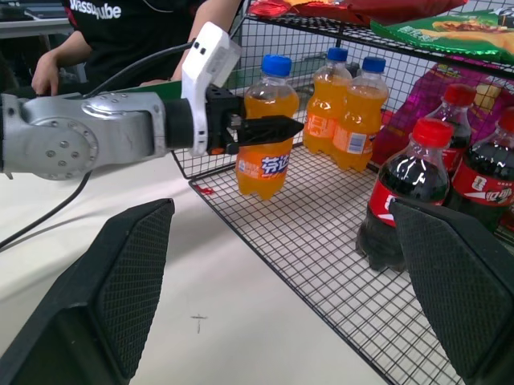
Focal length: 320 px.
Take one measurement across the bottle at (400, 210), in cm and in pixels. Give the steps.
Actual size ≈ 15.6 cm
Edge pixels: (373, 269), (441, 121)
Size in the image = √((441 − 373)² + (269 − 121)²) = 163 px
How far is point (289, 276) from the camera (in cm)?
31.7
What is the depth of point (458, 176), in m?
0.34
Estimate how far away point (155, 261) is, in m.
0.08
